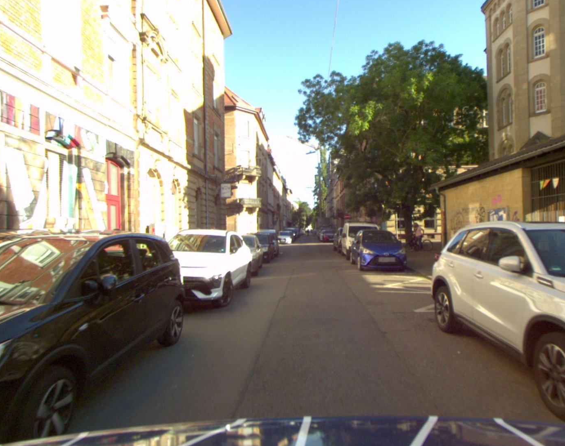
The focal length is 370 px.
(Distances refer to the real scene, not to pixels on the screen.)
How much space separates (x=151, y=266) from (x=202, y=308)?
7.95ft

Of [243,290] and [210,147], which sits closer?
[243,290]

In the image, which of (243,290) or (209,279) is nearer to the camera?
(209,279)

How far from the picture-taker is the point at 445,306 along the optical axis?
5.08 metres

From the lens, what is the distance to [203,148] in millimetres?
21340

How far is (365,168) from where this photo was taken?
999 inches

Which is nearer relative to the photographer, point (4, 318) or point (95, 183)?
point (4, 318)

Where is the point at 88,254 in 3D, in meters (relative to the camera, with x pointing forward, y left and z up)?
(3.87, 1.92, -0.32)

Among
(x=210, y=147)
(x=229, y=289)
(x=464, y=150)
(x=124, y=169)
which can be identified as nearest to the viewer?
(x=229, y=289)

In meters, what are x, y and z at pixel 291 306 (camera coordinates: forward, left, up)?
(8.12, -0.24, -1.83)

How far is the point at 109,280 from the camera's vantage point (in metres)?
3.88

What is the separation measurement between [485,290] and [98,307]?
3877 millimetres

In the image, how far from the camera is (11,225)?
25.6 ft

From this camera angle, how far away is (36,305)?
306cm

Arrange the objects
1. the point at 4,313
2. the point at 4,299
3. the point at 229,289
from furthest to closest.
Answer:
the point at 229,289
the point at 4,299
the point at 4,313

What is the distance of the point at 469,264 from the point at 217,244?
564 cm

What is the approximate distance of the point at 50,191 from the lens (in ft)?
30.7

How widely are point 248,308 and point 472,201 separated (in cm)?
1066

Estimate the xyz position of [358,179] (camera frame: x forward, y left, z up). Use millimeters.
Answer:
(23876, -5042, 2799)

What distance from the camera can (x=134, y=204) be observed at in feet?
42.8

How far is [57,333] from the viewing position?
2928 mm

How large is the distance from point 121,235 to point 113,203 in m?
1.09

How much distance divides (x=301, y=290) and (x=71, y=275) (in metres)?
7.37
